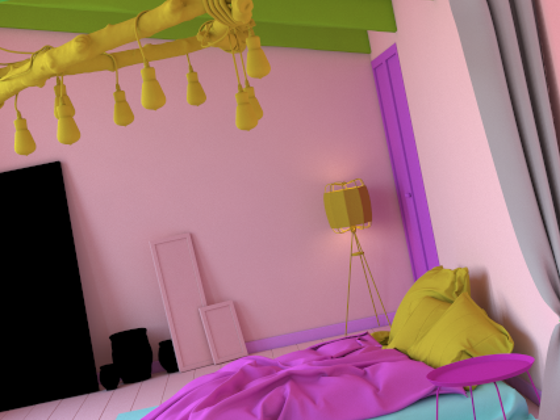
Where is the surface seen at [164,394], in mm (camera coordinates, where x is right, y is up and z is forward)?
(-991, -1589, 10133)

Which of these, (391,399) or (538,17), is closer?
(538,17)

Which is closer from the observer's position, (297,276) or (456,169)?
(456,169)

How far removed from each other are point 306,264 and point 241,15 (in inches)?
277

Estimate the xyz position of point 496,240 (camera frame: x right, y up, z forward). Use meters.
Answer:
(1.38, -0.20, 7.45)

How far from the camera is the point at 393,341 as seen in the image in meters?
7.84

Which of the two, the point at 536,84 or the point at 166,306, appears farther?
the point at 166,306

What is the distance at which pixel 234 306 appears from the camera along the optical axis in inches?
450

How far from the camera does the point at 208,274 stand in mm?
11406

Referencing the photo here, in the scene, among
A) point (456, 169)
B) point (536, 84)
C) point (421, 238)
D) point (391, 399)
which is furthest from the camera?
point (421, 238)

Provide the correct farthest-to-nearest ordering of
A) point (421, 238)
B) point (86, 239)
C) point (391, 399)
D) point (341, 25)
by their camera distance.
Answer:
point (86, 239), point (421, 238), point (341, 25), point (391, 399)

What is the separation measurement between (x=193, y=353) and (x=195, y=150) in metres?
1.96

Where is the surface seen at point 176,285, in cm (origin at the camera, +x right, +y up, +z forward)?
(-99, -72, 1123)

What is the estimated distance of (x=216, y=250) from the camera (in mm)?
11406

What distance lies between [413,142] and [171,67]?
2767 mm

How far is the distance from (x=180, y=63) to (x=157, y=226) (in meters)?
1.60

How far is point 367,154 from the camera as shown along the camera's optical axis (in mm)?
11438

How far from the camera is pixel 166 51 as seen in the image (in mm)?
5832

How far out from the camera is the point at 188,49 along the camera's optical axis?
19.3 ft

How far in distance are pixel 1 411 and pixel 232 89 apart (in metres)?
3.73

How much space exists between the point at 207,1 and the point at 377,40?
247 inches

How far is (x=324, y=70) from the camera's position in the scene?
449 inches

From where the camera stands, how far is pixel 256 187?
449 inches
